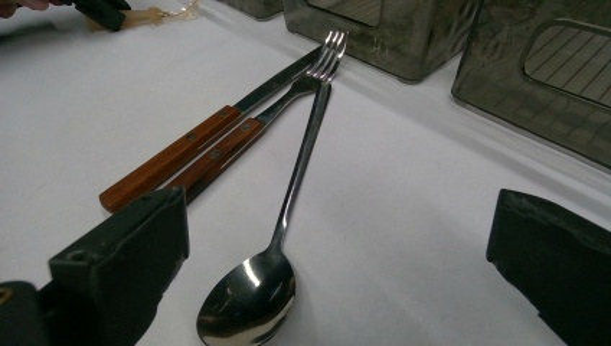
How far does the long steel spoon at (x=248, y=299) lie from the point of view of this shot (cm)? 11.9 centimetres
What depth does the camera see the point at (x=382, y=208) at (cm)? 15.8 centimetres
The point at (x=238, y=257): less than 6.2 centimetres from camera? nope
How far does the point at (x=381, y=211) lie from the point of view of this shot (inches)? 6.2 inches
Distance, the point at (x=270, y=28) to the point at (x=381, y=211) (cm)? 22.9 centimetres
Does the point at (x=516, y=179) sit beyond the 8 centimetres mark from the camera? yep
